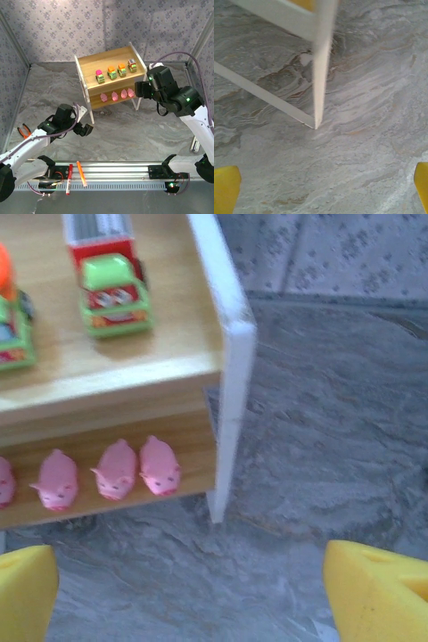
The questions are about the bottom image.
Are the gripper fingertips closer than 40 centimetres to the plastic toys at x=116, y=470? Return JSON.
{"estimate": true}

